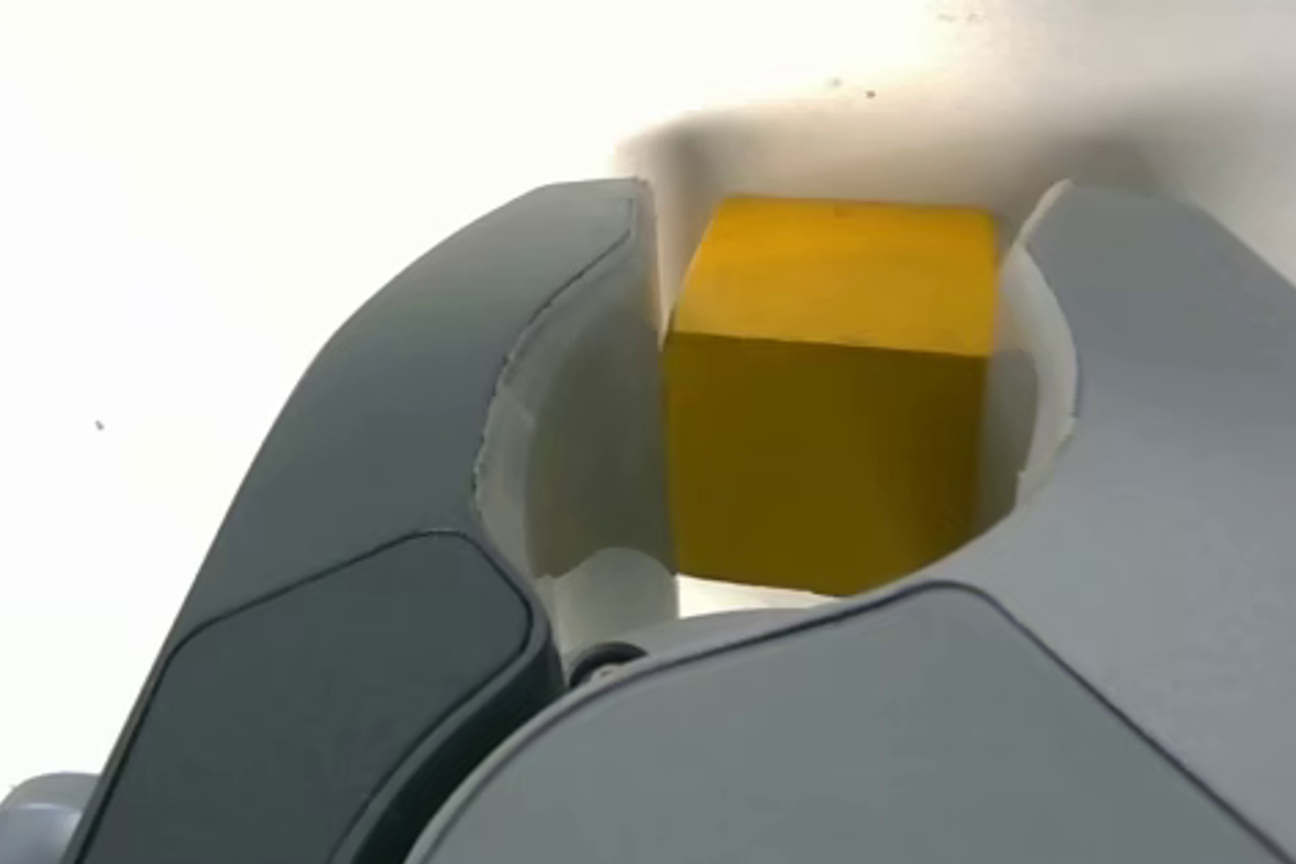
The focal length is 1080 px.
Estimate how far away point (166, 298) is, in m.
0.201
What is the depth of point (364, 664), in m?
0.068
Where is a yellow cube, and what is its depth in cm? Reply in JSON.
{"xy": [832, 328], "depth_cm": 12.5}
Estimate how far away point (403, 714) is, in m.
0.065
